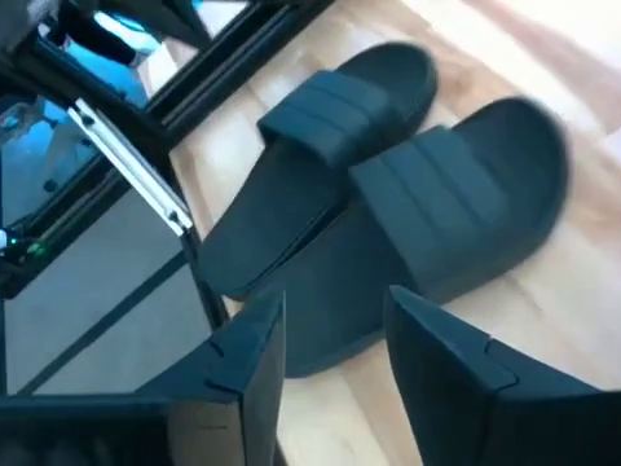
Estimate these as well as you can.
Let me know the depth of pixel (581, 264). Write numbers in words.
Twenty-four centimetres

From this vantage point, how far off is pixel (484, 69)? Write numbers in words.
Thirty-one centimetres

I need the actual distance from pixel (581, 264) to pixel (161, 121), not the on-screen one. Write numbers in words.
Forty-two centimetres

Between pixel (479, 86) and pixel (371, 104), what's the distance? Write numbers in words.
Nine centimetres

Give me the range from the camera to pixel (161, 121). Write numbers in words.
Forty-seven centimetres

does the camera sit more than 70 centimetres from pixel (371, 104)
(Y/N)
N

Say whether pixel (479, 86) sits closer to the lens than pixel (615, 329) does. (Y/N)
N

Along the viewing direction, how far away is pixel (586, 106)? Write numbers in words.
Twenty-seven centimetres

